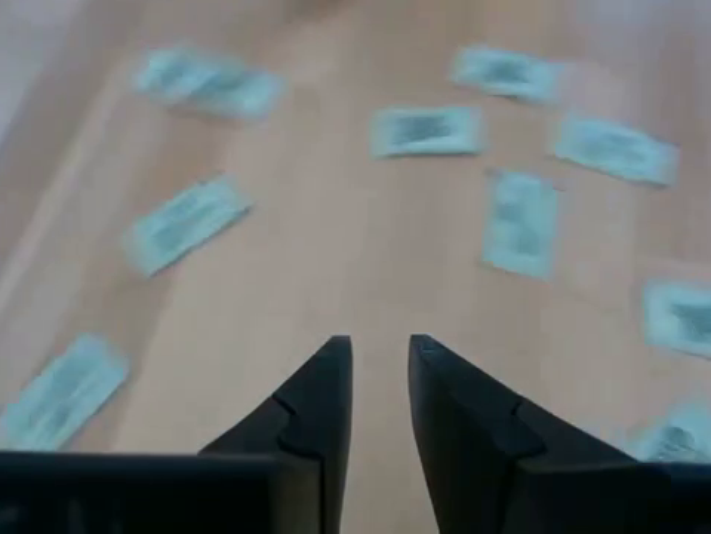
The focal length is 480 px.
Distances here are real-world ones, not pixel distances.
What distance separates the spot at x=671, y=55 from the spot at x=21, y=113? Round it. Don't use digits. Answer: Forty-two centimetres
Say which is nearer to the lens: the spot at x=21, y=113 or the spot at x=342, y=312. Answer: The spot at x=342, y=312
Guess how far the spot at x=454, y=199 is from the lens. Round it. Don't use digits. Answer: Twenty-eight centimetres
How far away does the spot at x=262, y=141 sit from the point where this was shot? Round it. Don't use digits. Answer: Twenty-nine centimetres
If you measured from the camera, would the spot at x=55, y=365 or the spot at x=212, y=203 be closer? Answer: The spot at x=55, y=365
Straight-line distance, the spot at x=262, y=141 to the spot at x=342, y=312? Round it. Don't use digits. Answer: Twelve centimetres
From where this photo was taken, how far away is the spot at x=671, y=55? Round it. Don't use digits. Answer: Thirty-three centimetres
